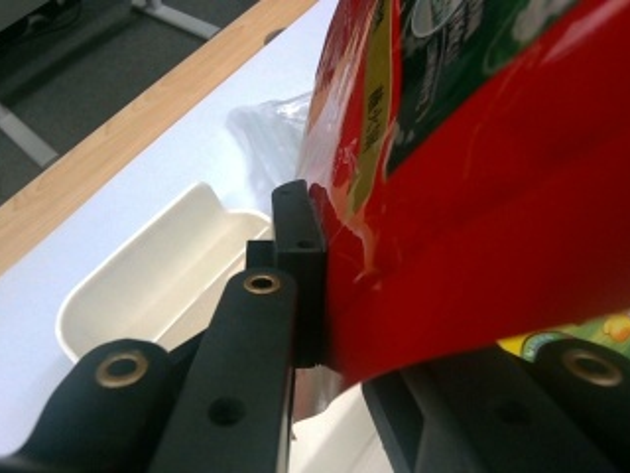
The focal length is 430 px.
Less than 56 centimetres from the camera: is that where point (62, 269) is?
yep
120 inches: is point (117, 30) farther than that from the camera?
nope
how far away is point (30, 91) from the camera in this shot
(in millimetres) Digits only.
1514
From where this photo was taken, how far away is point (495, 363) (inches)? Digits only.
2.5
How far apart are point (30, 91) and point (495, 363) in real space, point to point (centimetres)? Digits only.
190.2
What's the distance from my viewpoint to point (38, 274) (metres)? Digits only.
0.338
